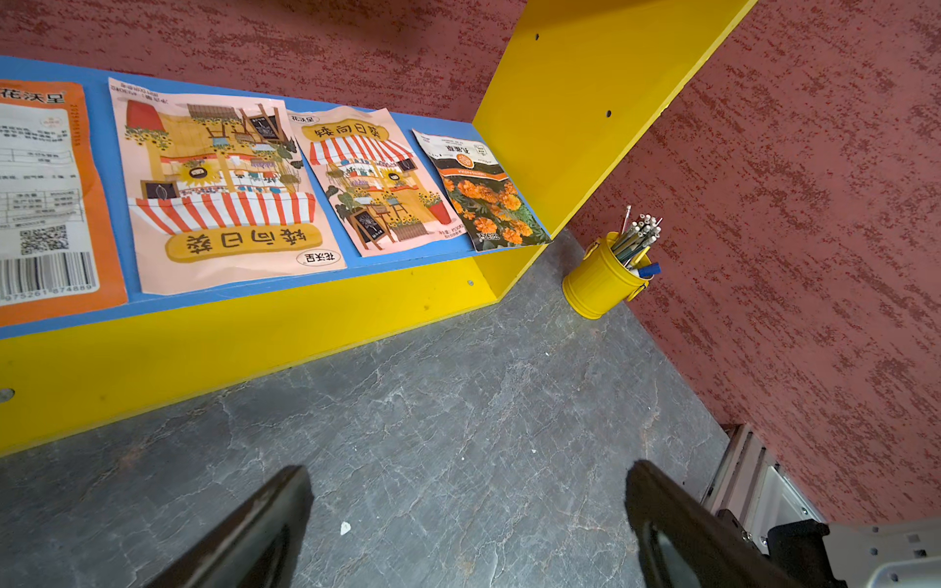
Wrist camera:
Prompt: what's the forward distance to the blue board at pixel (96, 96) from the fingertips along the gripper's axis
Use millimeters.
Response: 198mm.

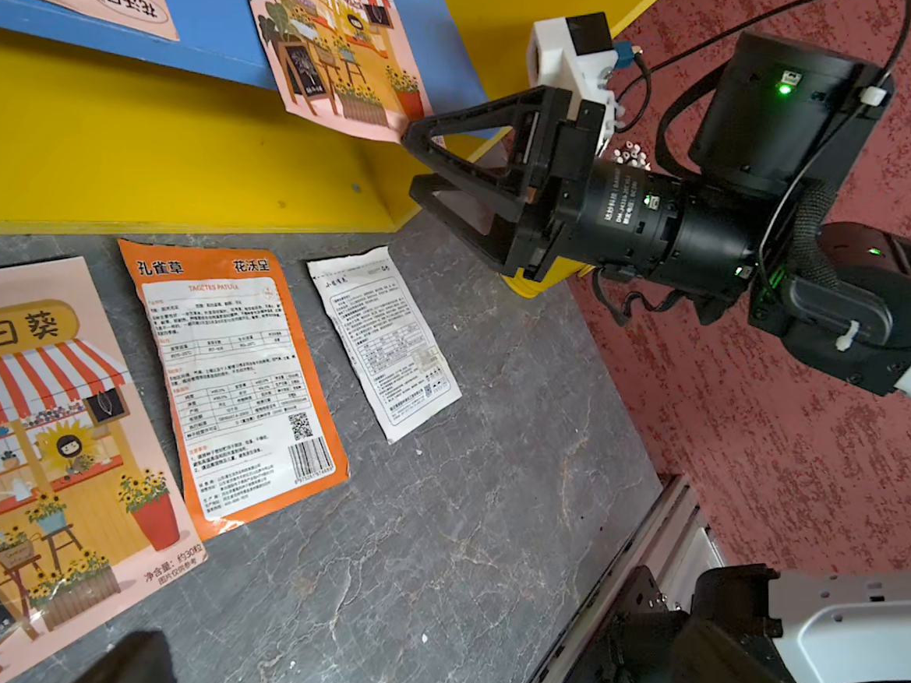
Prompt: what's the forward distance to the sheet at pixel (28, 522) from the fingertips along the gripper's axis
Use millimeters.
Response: 121mm.

